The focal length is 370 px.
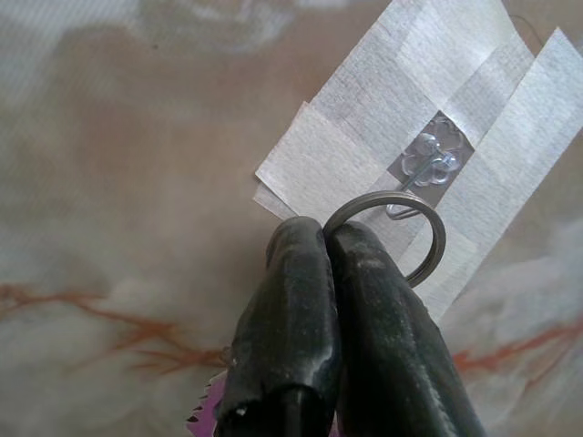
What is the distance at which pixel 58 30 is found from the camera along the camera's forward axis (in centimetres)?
9.6

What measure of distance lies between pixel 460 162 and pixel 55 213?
0.451 ft

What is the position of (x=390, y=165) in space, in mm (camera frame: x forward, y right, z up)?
(130, 36, 17)

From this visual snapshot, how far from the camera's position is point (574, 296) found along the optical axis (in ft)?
0.555

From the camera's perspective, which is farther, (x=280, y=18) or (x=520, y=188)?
(x=520, y=188)

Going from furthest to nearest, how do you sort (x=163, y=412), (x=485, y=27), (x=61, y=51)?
(x=163, y=412), (x=485, y=27), (x=61, y=51)

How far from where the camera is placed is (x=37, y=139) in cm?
10.3

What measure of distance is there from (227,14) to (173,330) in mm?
106

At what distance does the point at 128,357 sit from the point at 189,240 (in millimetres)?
51

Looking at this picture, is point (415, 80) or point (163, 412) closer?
point (415, 80)

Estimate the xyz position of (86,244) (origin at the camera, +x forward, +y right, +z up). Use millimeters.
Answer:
(117, -64, -10)

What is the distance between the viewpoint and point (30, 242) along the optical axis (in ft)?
0.370

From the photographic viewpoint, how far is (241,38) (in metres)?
0.107

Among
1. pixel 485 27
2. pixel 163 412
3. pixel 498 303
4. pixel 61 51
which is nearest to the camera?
pixel 61 51

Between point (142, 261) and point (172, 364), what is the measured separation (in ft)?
0.146

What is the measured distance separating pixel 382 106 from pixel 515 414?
0.609ft

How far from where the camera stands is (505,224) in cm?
15.0

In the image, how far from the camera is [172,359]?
0.139 m

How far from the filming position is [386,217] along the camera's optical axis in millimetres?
135

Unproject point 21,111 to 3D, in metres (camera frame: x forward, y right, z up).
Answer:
(0.100, -0.072, 0.027)

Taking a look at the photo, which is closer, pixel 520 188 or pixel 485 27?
pixel 485 27

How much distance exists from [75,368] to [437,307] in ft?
0.464

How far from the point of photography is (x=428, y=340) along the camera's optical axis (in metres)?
0.061
